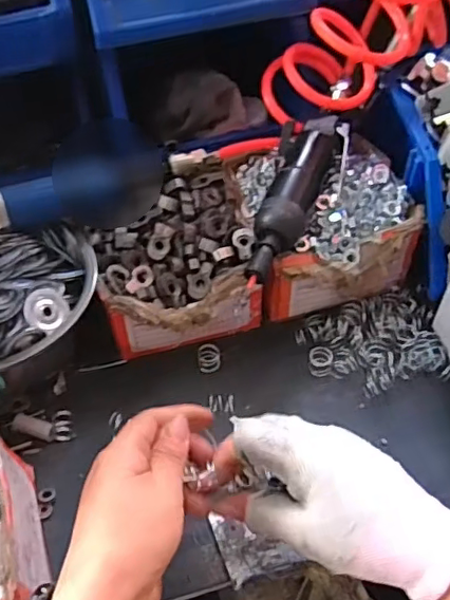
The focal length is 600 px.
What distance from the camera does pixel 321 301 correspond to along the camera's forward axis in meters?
0.539

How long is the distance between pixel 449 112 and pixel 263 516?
0.407m

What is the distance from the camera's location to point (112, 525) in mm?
292

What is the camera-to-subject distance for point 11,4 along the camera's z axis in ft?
1.747

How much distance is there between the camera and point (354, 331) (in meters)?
0.526

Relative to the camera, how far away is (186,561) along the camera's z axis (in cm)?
39.9

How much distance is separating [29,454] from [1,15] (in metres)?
0.363

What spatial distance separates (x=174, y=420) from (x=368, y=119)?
412 millimetres

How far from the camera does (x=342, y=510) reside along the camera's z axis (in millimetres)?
306

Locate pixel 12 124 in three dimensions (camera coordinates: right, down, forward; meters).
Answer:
(-0.253, -0.205, 0.730)

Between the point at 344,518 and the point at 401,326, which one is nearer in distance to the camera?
the point at 344,518

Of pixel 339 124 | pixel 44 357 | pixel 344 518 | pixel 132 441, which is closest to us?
pixel 344 518

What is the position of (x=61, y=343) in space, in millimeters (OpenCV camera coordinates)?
(-139, 38, 502)

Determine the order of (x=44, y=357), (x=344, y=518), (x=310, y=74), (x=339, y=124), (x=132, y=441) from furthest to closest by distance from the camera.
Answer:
(x=310, y=74), (x=339, y=124), (x=44, y=357), (x=132, y=441), (x=344, y=518)

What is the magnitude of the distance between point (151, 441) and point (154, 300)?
170 millimetres

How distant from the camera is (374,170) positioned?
568mm

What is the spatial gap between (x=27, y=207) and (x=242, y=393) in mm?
239

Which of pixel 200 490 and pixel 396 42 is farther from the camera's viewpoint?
pixel 396 42

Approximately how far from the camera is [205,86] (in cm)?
65.2

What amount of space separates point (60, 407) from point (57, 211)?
0.172 m

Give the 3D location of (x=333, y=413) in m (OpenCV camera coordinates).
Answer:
(0.087, 0.093, 0.485)

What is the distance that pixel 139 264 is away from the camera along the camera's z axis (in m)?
0.507
